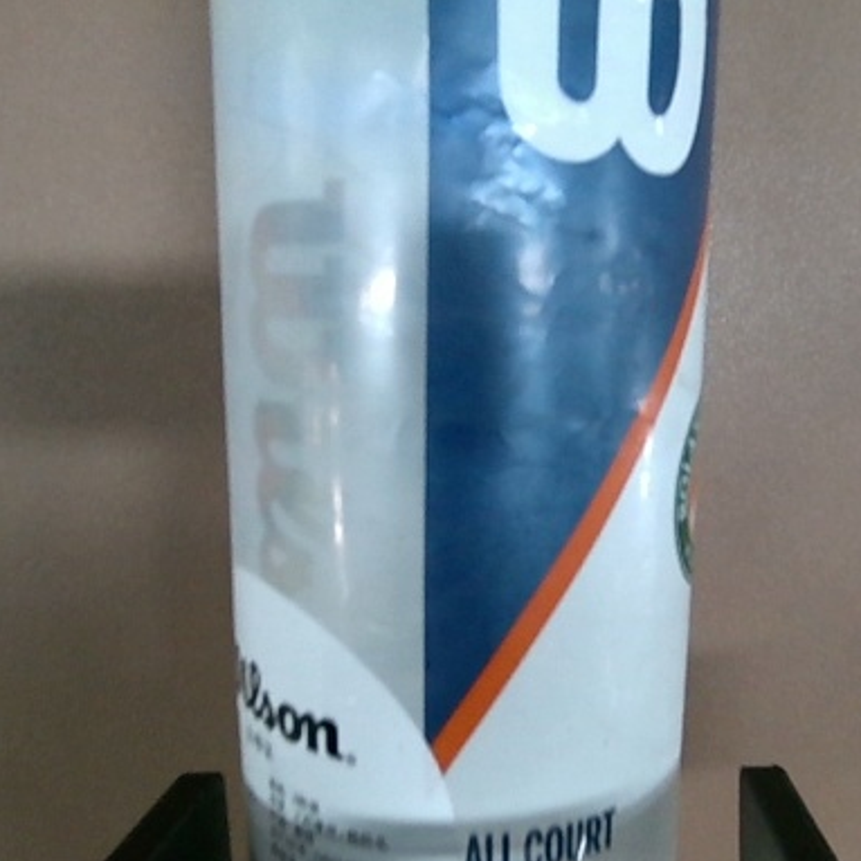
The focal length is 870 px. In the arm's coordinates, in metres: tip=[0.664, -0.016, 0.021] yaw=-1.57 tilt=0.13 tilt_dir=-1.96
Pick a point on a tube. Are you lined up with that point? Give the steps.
Tube: at (486, 826)
Where the gripper would land: (485, 785)
Offset right in the picture ≈ -0.002 m
Offset up in the picture ≈ 0.020 m (measured in the arm's xy plane; from this camera angle, the point appears below the landing spot)
Picture right, in the arm's axes = (cos(yaw), sin(yaw)) = (cos(-1.57), sin(-1.57)) = (0.001, -1.000)
Picture up, in the arm's axes = (-sin(yaw), cos(yaw)) = (1.000, 0.001)
Move = offset right * picture right + offset up * picture up = -0.002 * (0.001, -1.000) + 0.020 * (1.000, 0.001) = (0.020, 0.002) m
Target = tip + move = (0.664, -0.016) + (0.020, 0.002) = (0.684, -0.014) m
Length of the move = sqrt(0.020^2 + 0.002^2) = 0.02010 m
Lined up (within 0.02 m)? 0.02010 >= 0.02, so no
